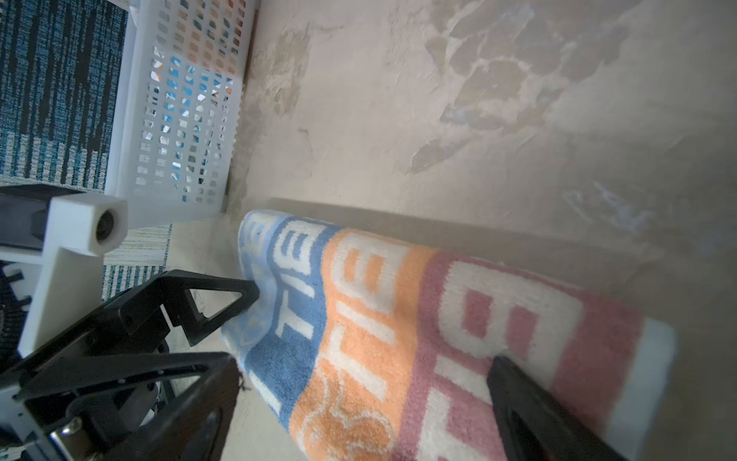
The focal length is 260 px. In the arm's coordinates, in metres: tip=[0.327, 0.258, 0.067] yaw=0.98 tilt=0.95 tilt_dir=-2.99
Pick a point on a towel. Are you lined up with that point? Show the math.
Towel: pixel (372, 333)
Going straight down, the gripper lands at: (410, 356)
Offset right in the image: about -0.022 m
Offset up in the image: about 0.007 m
Image right, in the arm's axes = (cos(yaw), sin(yaw)) = (cos(0.98), sin(0.98)) = (0.557, 0.830)
Image up, in the arm's axes = (-sin(yaw), cos(yaw)) = (-0.830, 0.557)
Move = offset right * image right + offset up * image up = -0.022 * (0.557, 0.830) + 0.007 * (-0.830, 0.557) = (-0.018, -0.014) m
New position = tip + move = (0.327, 0.258) + (-0.018, -0.014) = (0.309, 0.244) m
Distance to move = sqrt((-0.018)^2 + (-0.014)^2) = 0.023 m
Lined up (within 0.02 m)? 0.023 >= 0.02, so no
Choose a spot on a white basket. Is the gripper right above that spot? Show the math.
White basket: pixel (185, 50)
Going straight down, the gripper lands at: (410, 356)
Offset right in the image: about -0.216 m
Offset up in the image: about 0.243 m
Image right, in the arm's axes = (cos(yaw), sin(yaw)) = (cos(0.98), sin(0.98)) = (0.557, 0.830)
Image up, in the arm's axes = (-sin(yaw), cos(yaw)) = (-0.830, 0.557)
Move = offset right * image right + offset up * image up = -0.216 * (0.557, 0.830) + 0.243 * (-0.830, 0.557) = (-0.322, -0.044) m
New position = tip + move = (0.327, 0.258) + (-0.322, -0.044) = (0.005, 0.214) m
Distance to move = sqrt((-0.322)^2 + (-0.044)^2) = 0.325 m
Lined up (within 0.02 m)? 0.325 >= 0.02, so no
